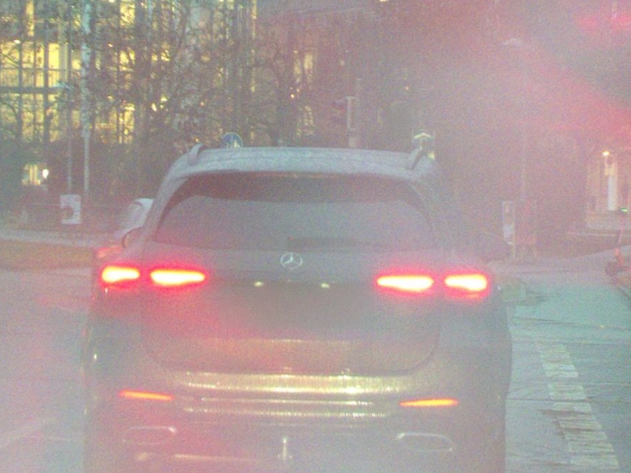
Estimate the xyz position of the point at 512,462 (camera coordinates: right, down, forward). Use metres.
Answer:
(0.78, 0.89, 9.55)

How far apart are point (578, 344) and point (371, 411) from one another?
0.86m

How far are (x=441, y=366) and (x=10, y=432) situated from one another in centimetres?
172

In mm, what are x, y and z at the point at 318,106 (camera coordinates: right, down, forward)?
(13, -519, 9607)

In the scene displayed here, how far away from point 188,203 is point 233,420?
878mm

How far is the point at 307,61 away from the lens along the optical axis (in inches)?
380

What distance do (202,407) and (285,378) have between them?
13.7 inches

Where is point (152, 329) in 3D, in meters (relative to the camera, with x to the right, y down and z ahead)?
(-0.65, 0.37, 9.63)

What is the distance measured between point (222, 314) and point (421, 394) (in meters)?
0.86

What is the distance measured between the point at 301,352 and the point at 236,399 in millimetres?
315

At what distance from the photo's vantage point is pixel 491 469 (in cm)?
954

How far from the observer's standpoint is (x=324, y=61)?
962 centimetres

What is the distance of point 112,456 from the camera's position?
9657 mm

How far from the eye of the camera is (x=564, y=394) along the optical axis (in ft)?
31.3

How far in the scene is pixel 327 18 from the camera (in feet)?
31.4

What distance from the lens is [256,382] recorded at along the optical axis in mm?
9624

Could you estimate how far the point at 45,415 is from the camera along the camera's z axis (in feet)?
31.3

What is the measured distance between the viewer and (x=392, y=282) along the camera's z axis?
9611mm
